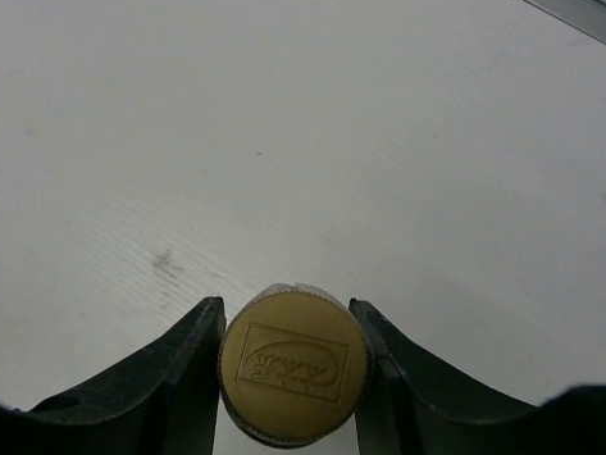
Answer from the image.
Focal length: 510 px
A gripper closing on the tan cap needs an opening of about twenty-eight millimetres.
By my estimate, the tan cap is ninety-four millimetres from the camera.
